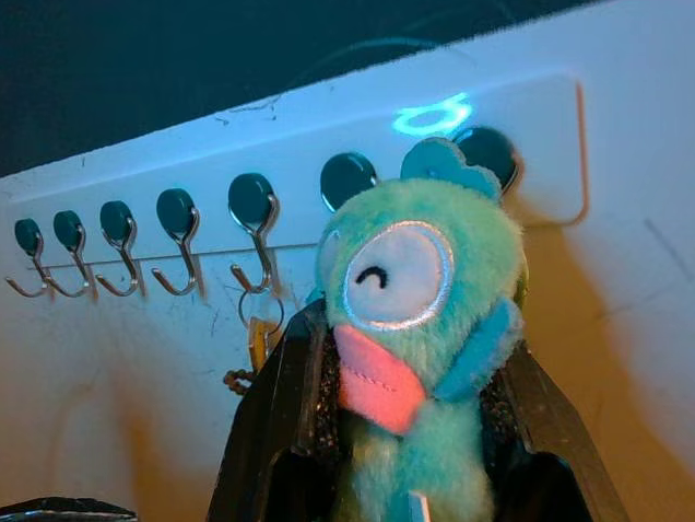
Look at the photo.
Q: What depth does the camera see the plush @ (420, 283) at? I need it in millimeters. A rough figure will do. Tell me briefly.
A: Close to 76 mm.
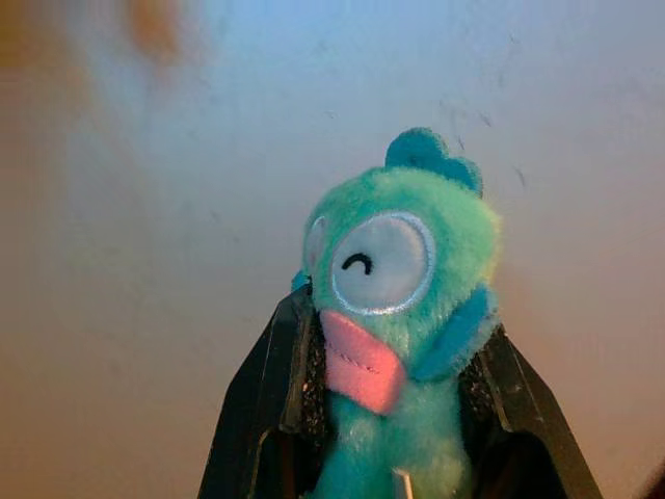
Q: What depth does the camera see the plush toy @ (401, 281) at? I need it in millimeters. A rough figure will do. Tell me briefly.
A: Close to 79 mm.
